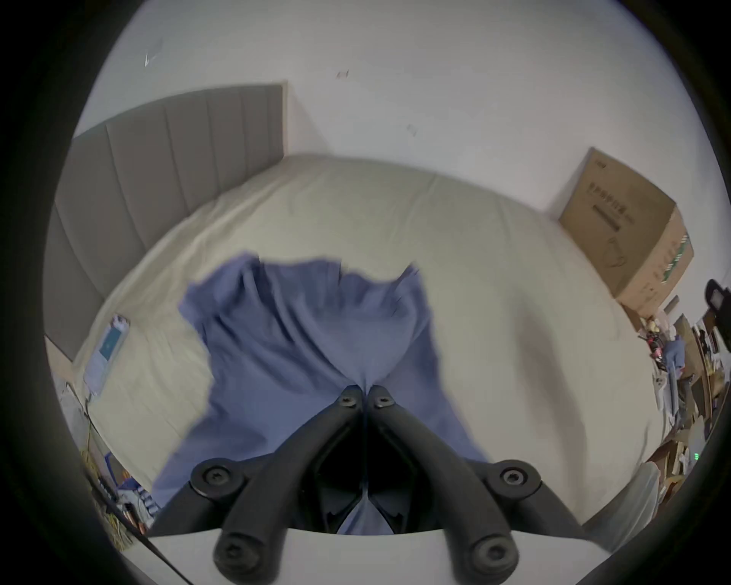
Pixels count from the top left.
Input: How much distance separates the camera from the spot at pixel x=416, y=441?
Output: 6.1 cm
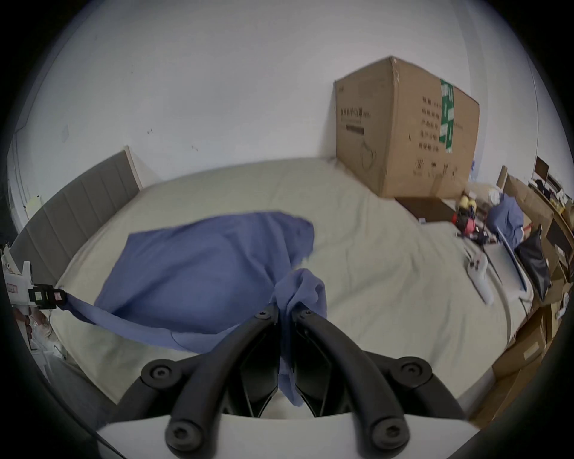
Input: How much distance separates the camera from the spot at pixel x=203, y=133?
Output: 88.7 cm
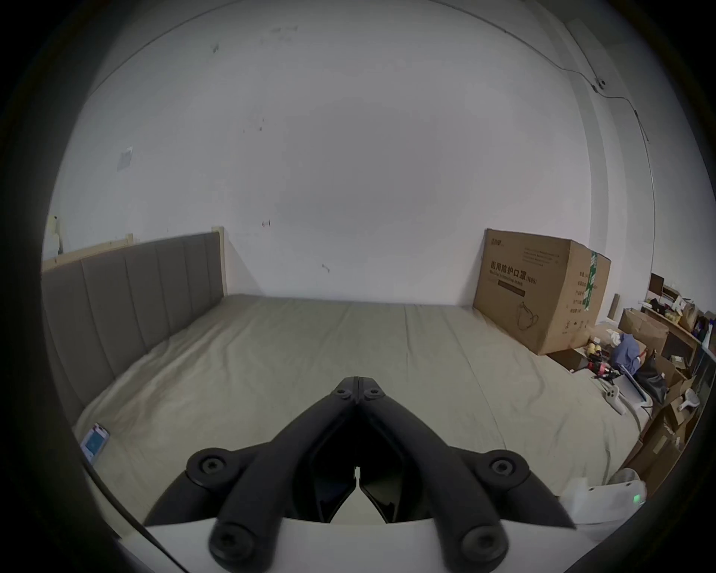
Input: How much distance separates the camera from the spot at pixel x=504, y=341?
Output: 77.4 cm
